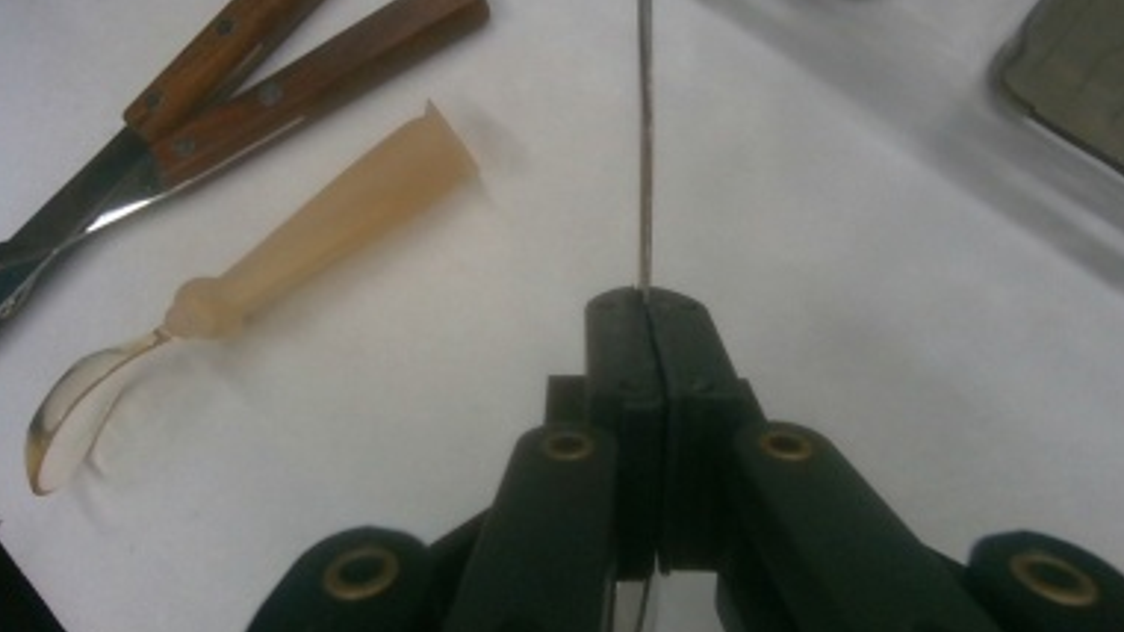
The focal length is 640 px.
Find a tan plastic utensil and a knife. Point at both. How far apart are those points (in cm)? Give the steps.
Tan plastic utensil: at (417, 166), depth ≈ 15.1 cm
Knife: at (187, 134), depth ≈ 16.8 cm
Offset across the image ≈ 6.6 cm
Depth offset = 16.8 - 15.1 = 1.7 cm
Total distance = √(offset across the image² + depth offset²) = √(6.6² + 1.7²) = 6.8 cm
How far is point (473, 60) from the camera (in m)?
0.17
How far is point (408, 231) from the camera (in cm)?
16.4
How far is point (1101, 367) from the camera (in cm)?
13.6
